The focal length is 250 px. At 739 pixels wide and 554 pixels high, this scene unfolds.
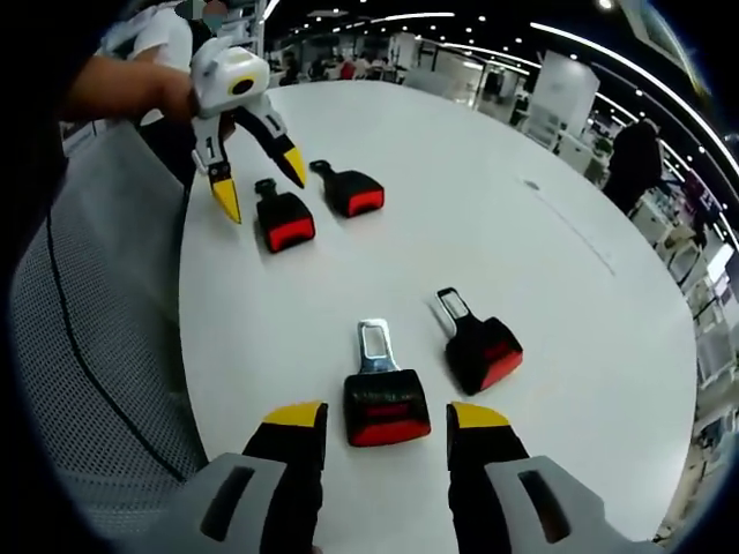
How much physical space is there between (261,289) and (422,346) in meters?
0.147

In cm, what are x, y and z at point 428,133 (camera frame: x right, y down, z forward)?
(13.0, -38.8, 52.3)

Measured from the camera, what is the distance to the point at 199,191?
0.965 ft

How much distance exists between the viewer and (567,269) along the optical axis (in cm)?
27.3

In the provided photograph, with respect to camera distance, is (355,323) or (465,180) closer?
(355,323)

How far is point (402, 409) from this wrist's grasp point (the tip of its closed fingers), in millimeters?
14

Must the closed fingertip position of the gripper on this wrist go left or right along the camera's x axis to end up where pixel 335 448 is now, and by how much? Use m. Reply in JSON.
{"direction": "left", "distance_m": 0.032}

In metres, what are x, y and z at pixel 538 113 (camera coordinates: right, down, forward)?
(2.218, -2.384, 2.181)

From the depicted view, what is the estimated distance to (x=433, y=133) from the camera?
0.527m

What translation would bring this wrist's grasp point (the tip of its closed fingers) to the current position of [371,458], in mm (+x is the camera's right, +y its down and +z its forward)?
(-8, 53, 9)

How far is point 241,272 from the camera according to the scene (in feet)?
0.692

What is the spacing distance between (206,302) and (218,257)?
0.056 m

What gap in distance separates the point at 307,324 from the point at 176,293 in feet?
0.530

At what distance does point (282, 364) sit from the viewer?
0.167m

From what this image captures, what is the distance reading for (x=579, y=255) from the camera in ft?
0.987

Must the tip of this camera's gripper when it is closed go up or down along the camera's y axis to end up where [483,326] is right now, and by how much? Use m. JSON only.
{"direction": "up", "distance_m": 0.031}

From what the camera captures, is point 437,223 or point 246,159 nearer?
point 437,223

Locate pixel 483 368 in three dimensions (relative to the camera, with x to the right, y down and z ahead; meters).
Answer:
(0.073, 0.056, 0.152)

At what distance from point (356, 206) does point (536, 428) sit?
284 millimetres

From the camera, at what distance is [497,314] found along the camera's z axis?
0.215m

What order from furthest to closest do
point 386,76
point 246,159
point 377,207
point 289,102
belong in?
point 386,76 > point 289,102 > point 246,159 > point 377,207

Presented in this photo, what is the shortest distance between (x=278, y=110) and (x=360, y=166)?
55.5 centimetres

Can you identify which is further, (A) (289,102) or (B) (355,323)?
(A) (289,102)

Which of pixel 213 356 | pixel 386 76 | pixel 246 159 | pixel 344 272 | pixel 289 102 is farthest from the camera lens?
pixel 386 76

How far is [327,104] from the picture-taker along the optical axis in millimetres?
657

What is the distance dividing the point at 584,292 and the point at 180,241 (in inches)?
21.63

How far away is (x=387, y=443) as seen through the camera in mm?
134
